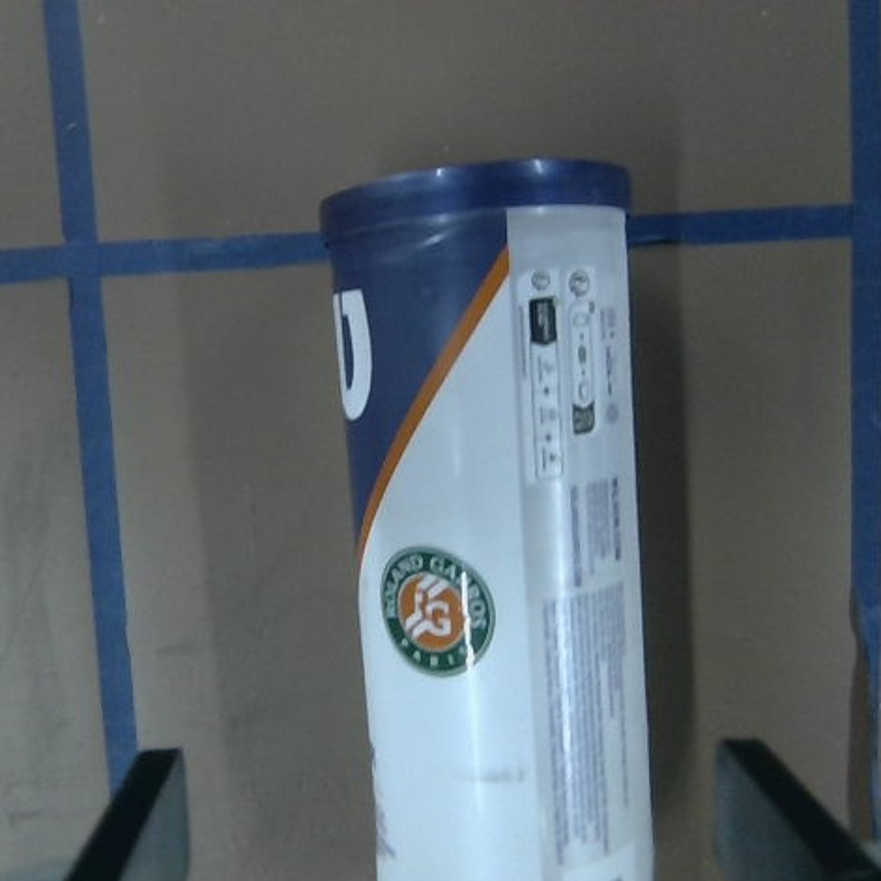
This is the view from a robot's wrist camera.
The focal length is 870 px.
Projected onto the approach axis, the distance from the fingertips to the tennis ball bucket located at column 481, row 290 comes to 3.7 cm.
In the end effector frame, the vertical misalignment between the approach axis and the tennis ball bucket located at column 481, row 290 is 8.9 cm up.
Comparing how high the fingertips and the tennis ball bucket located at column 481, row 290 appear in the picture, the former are lower.
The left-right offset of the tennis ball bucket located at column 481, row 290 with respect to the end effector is 1.0 cm right.
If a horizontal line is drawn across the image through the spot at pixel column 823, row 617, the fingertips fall below it.
